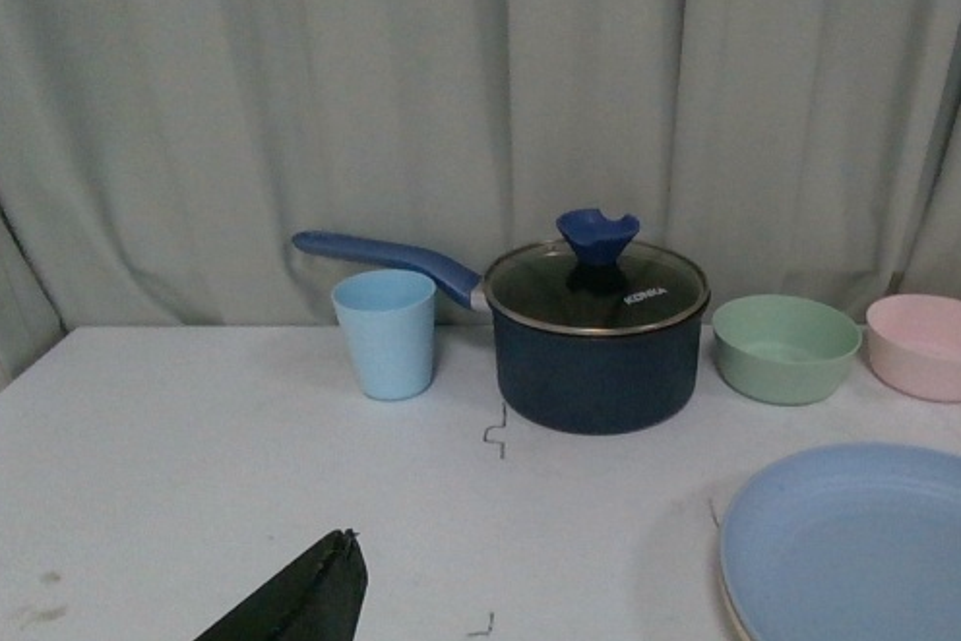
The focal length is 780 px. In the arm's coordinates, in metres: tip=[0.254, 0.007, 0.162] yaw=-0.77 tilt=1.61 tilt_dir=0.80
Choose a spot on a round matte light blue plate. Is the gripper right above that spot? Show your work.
Round matte light blue plate: at (857, 547)
Spot straight below the gripper: below the picture
Gap right in the picture ~ 0.155 m
Gap up in the picture ~ 0.274 m
Picture right, in the arm's axes = (cos(yaw), sin(yaw)) = (cos(-0.77), sin(-0.77)) = (0.718, -0.696)
Picture up, in the arm's axes = (-sin(yaw), cos(yaw)) = (0.696, 0.718)
Move = gap right * picture right + gap up * picture up = 0.155 * (0.718, -0.696) + 0.274 * (0.696, 0.718) = (0.302, 0.089) m
Target = tip + move = (0.254, 0.007) + (0.302, 0.089) = (0.556, 0.096) m
Distance to move = sqrt(0.302**2 + 0.089**2) = 0.315 m
Lined up (within 0.02 m)? 0.315 >= 0.02, so no
